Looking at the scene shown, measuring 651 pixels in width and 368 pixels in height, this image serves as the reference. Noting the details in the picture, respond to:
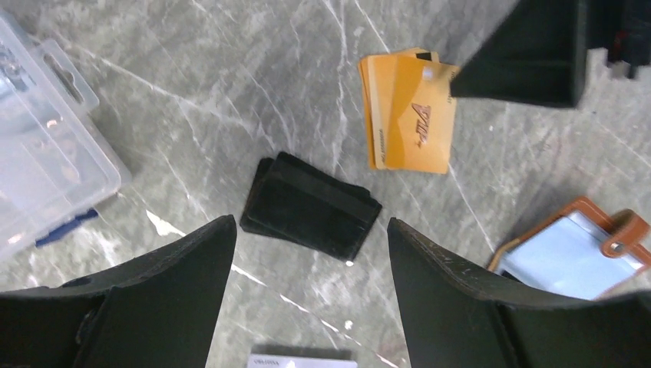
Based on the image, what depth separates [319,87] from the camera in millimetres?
249

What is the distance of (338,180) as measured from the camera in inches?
9.83

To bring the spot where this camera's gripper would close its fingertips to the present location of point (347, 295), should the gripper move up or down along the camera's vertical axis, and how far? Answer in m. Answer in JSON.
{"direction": "down", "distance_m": 0.071}

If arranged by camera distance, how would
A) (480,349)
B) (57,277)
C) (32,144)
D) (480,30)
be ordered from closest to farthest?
(480,349)
(32,144)
(57,277)
(480,30)

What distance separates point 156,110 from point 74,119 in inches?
1.98

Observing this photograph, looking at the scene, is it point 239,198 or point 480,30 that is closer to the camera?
point 239,198

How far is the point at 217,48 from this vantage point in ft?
0.764

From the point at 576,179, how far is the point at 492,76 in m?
0.171

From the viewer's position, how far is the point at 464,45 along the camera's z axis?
0.268m

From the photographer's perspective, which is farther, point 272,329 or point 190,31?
point 272,329

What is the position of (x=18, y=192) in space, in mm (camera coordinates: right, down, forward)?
(-167, 3, 179)

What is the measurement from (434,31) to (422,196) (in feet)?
0.434

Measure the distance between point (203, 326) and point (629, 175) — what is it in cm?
39.0

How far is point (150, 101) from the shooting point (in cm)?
22.7

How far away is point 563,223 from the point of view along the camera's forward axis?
25.8cm

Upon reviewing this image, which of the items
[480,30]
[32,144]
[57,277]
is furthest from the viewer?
[480,30]

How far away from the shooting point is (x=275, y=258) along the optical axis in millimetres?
253

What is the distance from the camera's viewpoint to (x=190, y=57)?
0.230 metres

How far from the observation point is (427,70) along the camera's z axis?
0.839 feet

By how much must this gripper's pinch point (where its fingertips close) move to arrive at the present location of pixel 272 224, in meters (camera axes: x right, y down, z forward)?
(-0.032, 0.011, 0.095)

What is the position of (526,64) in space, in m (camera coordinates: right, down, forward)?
(0.113, -0.069, 0.184)

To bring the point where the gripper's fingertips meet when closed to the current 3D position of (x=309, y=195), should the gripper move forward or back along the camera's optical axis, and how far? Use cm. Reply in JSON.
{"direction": "forward", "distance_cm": 9.7}

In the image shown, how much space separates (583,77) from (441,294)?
0.155 meters

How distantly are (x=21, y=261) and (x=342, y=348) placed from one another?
0.781 ft

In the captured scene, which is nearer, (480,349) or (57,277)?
(480,349)

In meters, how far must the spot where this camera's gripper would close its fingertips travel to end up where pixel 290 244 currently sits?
0.110

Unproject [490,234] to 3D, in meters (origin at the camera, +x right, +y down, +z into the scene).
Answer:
(0.145, 0.043, 0.287)
